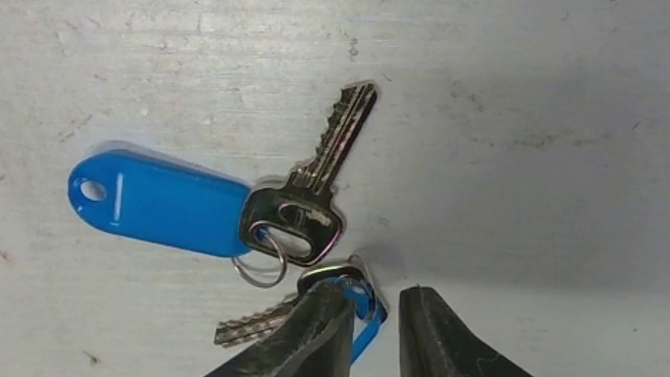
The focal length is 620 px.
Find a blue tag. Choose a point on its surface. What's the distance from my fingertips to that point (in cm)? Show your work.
Where the fingertips would meet: at (372, 294), depth: about 14.9 cm
Blue tag: at (152, 201), depth: about 15.2 cm
Ahead = object depth - fingertip depth = 15.2 - 14.9 = 0.3 cm
Right of the fingertips: about -5.4 cm
Down from the fingertips: about -2.2 cm
Distance = sqrt(ahead^2 + right^2 + down^2) = sqrt(0.3^2 + (-5.4)^2 + (-2.2)^2) = 5.8 cm
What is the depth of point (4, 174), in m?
0.157
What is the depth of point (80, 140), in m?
0.150
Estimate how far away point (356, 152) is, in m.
0.146
